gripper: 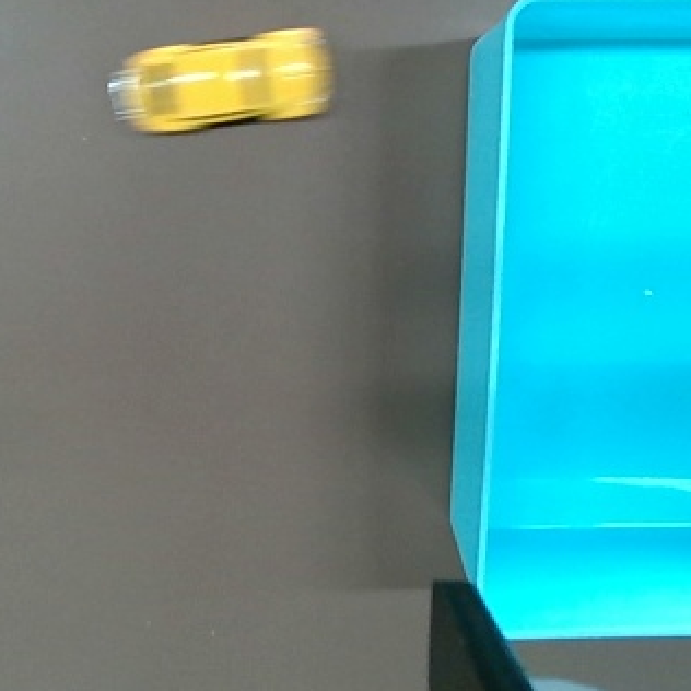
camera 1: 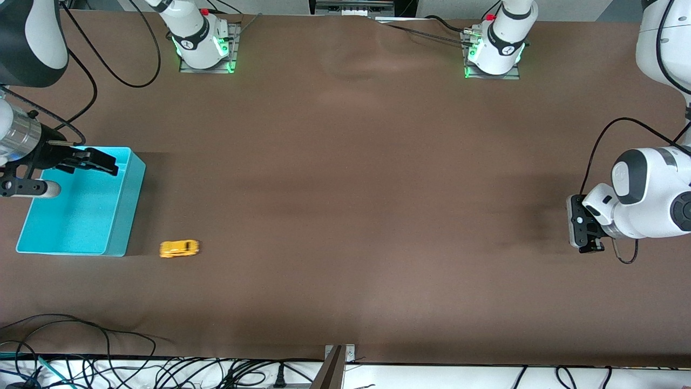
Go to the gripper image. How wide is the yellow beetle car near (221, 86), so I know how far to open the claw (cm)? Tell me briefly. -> The yellow beetle car near (221, 86): about 4.6 cm.
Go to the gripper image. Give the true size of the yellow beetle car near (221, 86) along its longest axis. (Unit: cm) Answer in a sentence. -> I make the yellow beetle car near (221, 86) about 12.7 cm.
